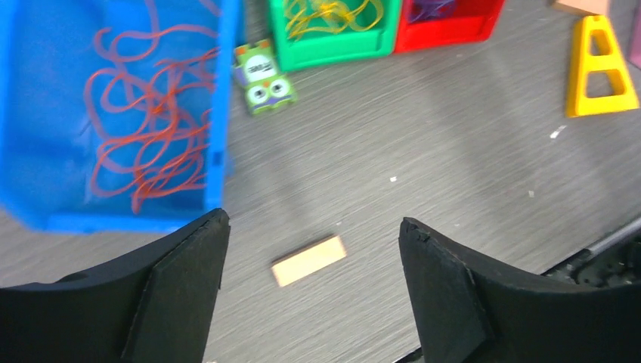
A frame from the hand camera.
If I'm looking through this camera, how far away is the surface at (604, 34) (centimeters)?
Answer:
Approx. 41.7 centimeters
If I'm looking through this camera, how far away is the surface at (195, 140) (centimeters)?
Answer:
Approx. 33.1 centimeters
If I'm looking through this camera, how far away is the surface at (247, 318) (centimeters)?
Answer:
Approx. 34.1 centimeters
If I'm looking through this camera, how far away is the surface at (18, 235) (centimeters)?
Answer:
Approx. 30.3 centimeters
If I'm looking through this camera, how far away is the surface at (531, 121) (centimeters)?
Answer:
Approx. 41.1 centimeters
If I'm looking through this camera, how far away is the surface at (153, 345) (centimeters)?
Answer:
Approx. 8.1 centimeters
